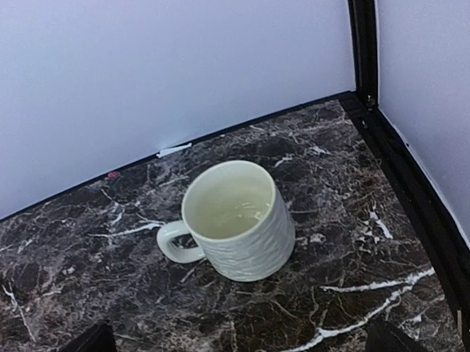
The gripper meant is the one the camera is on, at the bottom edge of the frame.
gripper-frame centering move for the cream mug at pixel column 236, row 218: left 0.6 cm; down 7.8 cm
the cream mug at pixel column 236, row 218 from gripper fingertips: 23.0 cm
